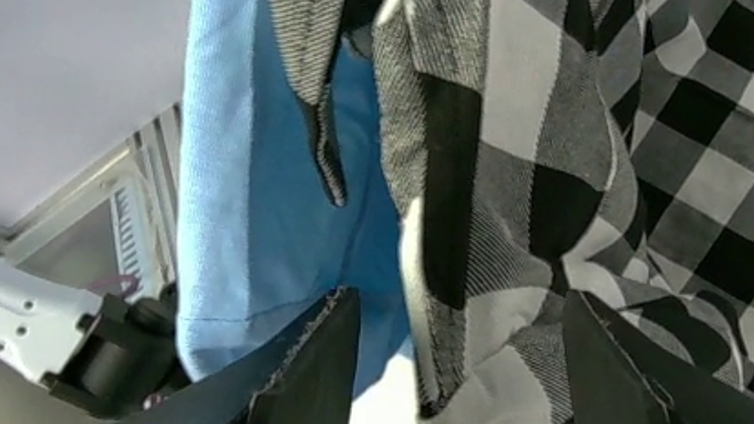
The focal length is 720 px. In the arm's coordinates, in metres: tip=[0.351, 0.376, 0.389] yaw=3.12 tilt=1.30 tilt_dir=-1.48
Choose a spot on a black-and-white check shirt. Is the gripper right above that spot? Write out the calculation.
Black-and-white check shirt: pixel (745, 102)
Going straight down, the gripper lands at: (452, 275)
Gap right in the image ~ 0.073 m
Gap up in the image ~ 0.198 m
Image right, in the arm's axes = (cos(yaw), sin(yaw)) = (cos(3.12), sin(3.12)) = (-1.000, 0.022)
Image up, in the arm's axes = (-sin(yaw), cos(yaw)) = (-0.022, -1.000)
Move = gap right * image right + gap up * image up = 0.073 * (-1.000, 0.022) + 0.198 * (-0.022, -1.000) = (-0.077, -0.196) m
Goal = tip + move = (0.351, 0.376) + (-0.077, -0.196) = (0.274, 0.180) m
Distance to move = sqrt((-0.077)**2 + (-0.196)**2) = 0.211 m
Lined up (within 0.02 m)? 0.211 >= 0.02, so no
